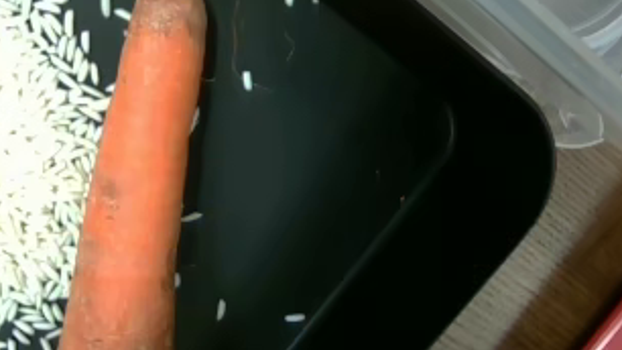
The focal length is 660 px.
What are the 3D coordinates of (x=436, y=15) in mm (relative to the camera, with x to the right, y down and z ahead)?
(28, -35, 146)

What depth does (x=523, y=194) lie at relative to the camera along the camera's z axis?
16.8 centimetres

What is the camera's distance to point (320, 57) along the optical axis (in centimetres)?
18.3

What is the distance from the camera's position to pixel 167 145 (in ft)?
0.540

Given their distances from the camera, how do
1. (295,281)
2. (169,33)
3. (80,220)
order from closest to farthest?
(169,33), (80,220), (295,281)

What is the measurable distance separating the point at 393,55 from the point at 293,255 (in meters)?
0.067

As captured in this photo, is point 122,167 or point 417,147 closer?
point 122,167

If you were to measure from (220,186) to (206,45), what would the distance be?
40 mm

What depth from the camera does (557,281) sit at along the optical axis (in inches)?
8.96

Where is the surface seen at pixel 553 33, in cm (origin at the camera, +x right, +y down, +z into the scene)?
(7.0, -4.1, 18.9)

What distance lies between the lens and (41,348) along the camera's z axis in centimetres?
19.8

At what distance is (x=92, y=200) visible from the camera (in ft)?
0.546

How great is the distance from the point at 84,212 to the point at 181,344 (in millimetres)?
53

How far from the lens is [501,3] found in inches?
7.29

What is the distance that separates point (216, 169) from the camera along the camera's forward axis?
0.189 metres

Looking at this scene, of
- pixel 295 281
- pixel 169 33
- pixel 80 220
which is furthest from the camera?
pixel 295 281

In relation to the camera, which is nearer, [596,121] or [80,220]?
[80,220]

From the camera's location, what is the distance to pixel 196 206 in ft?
0.627

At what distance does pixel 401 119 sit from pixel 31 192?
0.106 meters

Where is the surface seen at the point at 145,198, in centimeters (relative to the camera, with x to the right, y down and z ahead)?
(-4.1, 0.6, 16.4)

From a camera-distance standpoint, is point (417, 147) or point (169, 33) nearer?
point (169, 33)

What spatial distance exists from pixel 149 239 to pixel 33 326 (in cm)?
5.7

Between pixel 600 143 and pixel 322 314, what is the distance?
10.5 cm
